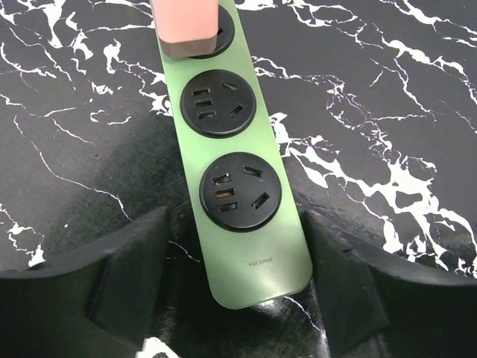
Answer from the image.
Relative to my fingers, the pink plug is on my left.
For the fingertips to be even with the pink plug, the arm must advance 4.7 cm.
The camera sees the socket at [241, 186] at a depth of 13.0 cm.
